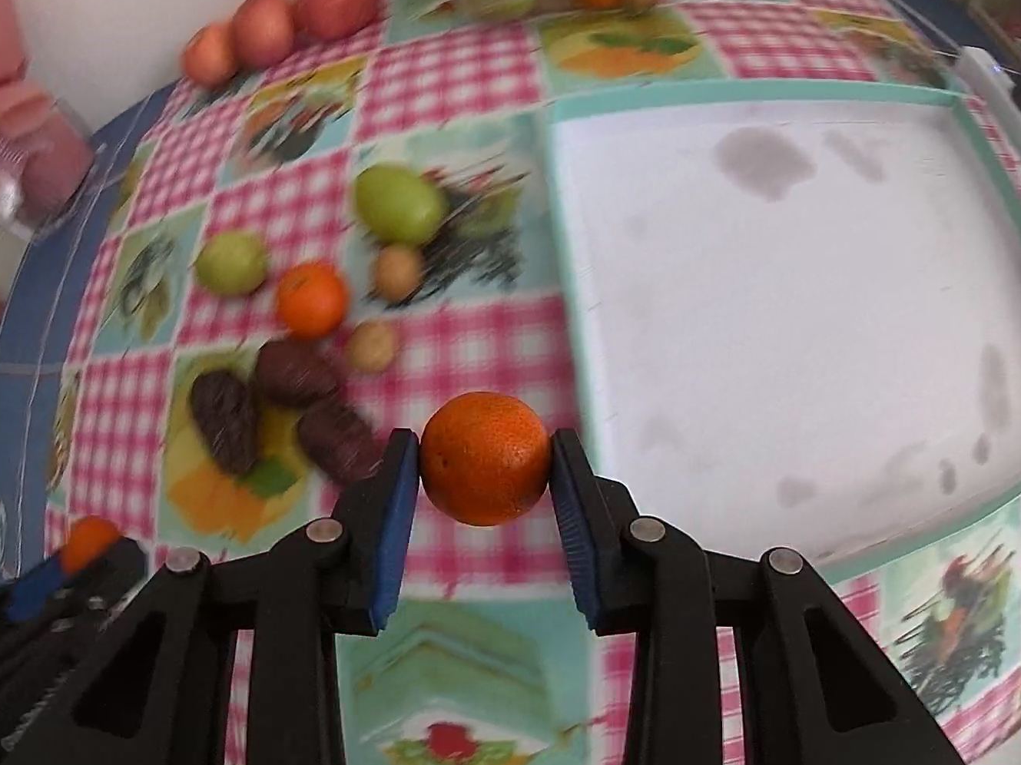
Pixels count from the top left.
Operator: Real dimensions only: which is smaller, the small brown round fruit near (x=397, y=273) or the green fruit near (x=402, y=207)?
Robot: The small brown round fruit.
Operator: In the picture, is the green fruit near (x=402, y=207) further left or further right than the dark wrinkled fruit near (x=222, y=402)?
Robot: Right.
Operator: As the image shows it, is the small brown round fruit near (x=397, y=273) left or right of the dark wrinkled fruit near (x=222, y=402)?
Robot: Right.
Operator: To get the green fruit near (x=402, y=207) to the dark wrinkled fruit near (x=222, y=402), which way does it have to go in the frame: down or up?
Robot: Down.
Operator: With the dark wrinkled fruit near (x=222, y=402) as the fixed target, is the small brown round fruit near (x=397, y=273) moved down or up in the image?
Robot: Down.
